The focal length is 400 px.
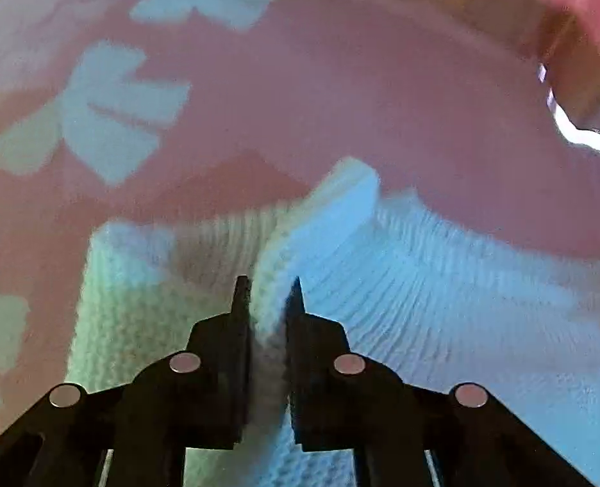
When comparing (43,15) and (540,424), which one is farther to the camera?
(43,15)

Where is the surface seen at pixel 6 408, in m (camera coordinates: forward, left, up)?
(0.123, 0.121, -0.076)

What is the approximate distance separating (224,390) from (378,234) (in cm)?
12.6

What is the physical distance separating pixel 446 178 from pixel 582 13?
0.760 feet

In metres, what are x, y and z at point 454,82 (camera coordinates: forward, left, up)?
(0.275, -0.123, 0.122)

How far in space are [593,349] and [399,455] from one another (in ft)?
0.684

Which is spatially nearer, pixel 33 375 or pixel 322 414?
pixel 322 414

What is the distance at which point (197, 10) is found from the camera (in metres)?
0.247

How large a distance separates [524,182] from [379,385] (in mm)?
231

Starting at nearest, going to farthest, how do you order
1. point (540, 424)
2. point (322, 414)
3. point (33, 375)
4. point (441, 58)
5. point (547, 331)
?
point (322, 414)
point (33, 375)
point (540, 424)
point (547, 331)
point (441, 58)

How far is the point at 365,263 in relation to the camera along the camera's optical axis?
17.6 cm

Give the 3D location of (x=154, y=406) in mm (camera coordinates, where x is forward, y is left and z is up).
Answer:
(69, 27, -33)

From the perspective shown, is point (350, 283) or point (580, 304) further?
point (580, 304)

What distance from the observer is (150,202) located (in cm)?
18.0

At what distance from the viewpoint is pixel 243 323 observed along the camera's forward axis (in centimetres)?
9.9

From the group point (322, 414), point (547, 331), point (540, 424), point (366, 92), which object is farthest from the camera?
point (366, 92)

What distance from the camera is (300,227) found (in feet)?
0.430

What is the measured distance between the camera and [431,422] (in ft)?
0.246

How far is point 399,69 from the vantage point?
0.868 feet

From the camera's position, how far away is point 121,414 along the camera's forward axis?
6.5cm

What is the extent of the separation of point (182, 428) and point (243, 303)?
44 millimetres

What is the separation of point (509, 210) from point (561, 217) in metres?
0.055

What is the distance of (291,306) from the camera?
0.109 metres
